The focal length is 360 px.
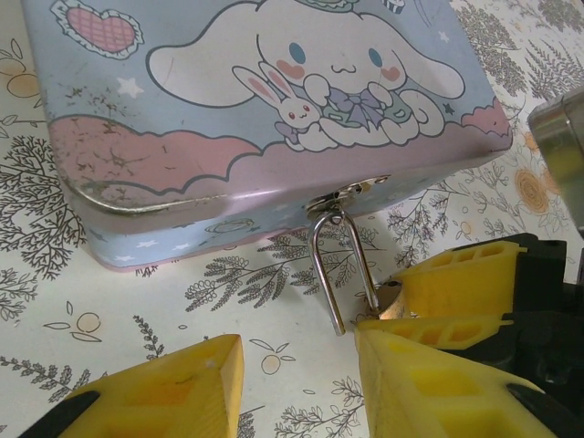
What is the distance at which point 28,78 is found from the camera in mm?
149

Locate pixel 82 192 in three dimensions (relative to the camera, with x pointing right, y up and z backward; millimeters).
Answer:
(-44, 6, -74)

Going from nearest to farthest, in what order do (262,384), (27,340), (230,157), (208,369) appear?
(208,369) < (230,157) < (27,340) < (262,384)

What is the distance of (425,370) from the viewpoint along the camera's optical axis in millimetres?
70

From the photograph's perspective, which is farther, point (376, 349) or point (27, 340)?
point (27, 340)

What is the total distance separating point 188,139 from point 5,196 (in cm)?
9.3

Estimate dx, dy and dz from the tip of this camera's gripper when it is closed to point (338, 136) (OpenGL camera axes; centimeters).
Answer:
(1.2, 6.0, -1.7)

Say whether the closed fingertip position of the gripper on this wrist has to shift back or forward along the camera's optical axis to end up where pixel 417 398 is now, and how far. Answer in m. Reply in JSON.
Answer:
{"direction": "back", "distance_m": 0.034}

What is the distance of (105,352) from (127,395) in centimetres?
7.7

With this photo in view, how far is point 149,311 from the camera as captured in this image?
0.457ft

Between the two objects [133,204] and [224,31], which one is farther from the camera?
[224,31]

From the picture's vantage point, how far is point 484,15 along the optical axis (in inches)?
14.14

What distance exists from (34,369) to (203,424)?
95mm

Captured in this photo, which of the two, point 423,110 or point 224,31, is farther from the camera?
point 423,110

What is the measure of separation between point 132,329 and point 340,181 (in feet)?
0.317

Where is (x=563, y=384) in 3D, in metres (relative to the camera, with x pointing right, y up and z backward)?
(0.071, -0.044, -0.094)

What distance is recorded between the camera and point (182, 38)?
9.8cm

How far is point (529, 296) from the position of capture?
148 millimetres

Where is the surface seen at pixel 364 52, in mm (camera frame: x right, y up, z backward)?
(26, 62, -131)

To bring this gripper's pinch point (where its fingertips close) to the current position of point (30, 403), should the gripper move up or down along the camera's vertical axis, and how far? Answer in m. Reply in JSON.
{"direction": "down", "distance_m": 0.026}

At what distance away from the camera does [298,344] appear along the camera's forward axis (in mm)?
161

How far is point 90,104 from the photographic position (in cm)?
8.1

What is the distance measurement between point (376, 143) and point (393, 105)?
0.021 m

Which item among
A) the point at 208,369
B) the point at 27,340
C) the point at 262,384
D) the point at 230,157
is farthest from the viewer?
the point at 262,384

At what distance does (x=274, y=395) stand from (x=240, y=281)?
50 mm

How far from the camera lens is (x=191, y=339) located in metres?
0.142

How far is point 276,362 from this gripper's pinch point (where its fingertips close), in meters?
0.067
